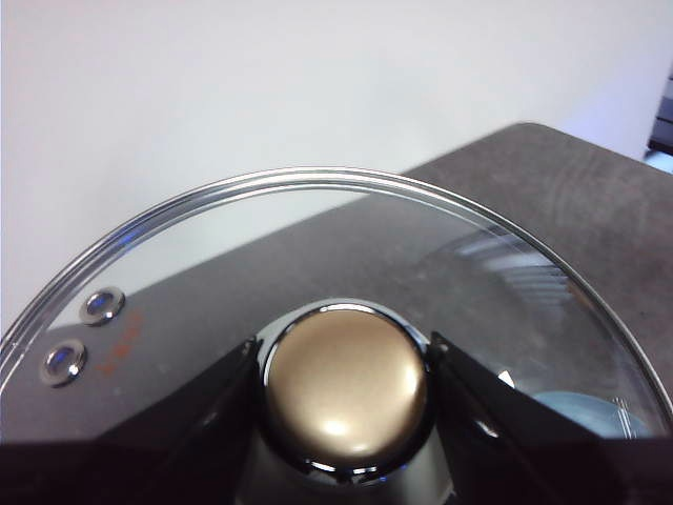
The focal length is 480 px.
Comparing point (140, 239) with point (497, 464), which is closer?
point (497, 464)

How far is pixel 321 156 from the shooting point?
92.3 centimetres

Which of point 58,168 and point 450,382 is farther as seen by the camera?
point 58,168

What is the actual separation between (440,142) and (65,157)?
0.742 meters

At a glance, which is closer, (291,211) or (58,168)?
(58,168)

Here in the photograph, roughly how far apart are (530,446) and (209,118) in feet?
2.552

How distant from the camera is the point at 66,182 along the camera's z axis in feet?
2.291

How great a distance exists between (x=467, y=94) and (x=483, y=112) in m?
0.081

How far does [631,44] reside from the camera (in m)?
1.291

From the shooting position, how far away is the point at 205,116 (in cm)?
76.2

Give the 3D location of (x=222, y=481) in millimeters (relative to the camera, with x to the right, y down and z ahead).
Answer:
(-24, 45, 95)

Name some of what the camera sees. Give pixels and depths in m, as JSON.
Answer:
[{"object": "lid", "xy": [210, 264], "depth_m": 0.809}]

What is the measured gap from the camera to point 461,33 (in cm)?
95.5

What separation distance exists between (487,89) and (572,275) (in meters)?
0.970

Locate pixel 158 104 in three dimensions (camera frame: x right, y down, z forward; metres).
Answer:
(-0.277, -0.221, 0.715)

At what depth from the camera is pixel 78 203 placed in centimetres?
72.1

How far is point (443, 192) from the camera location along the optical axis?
0.236 meters

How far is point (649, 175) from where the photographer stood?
0.948 meters
